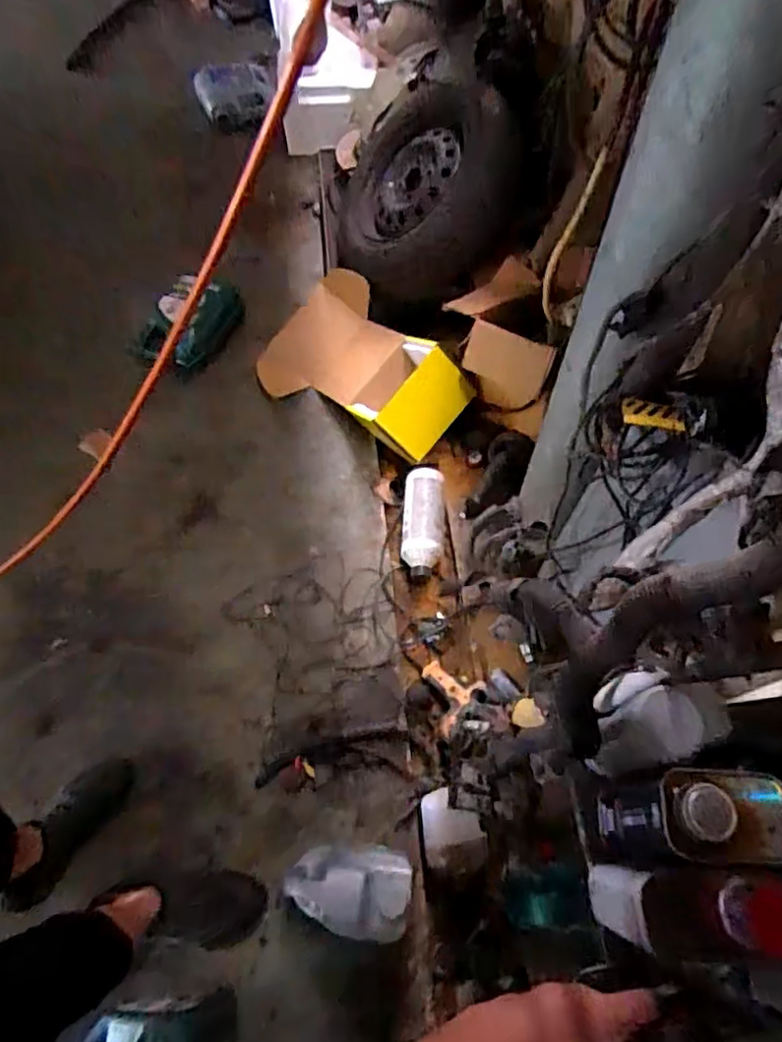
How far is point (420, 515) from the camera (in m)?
1.386
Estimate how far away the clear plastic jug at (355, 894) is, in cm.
96.9
